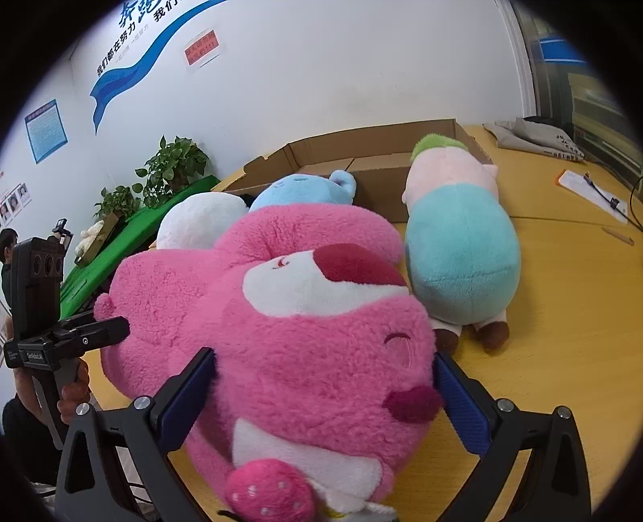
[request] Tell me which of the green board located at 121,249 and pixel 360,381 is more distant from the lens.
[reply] It would be the green board located at 121,249.
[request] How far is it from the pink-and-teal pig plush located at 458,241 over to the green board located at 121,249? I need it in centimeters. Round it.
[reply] It's about 122 cm.
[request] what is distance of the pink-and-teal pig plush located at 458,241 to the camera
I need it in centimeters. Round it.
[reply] Somewhere near 14 cm.
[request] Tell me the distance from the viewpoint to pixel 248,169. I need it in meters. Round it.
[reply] I'd say 0.48 m.
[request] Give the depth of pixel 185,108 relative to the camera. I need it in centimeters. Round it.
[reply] Looks like 101 cm.
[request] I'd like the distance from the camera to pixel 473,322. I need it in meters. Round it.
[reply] Maybe 0.16 m.
